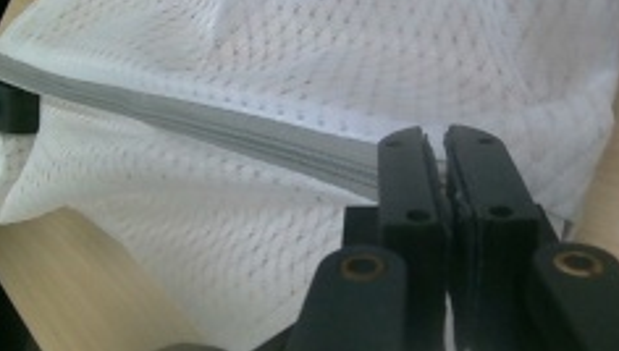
farther from camera: the spot at column 554, row 195 or the grey strip seen at column 195, row 124? grey strip seen at column 195, row 124
Report the depth value at the spot at column 399, row 119. Report lengths in cm. Just the number. 14.8
Estimate how far from the lens the spot at column 449, row 284 is. Report lengths in cm. Just the number. 8.5
What distance separates the spot at column 169, row 137 from the camera? Report lengths in cm. Just the number. 20.3
what is distance of the spot at column 439, row 100 to the camera
Report lengths in cm. Just the number. 14.9
distance from camera to the spot at column 263, row 132? Report lengths in cm. Just the number. 17.2
depth of the spot at column 156, row 53
Report lengths in cm. Just the number. 20.8
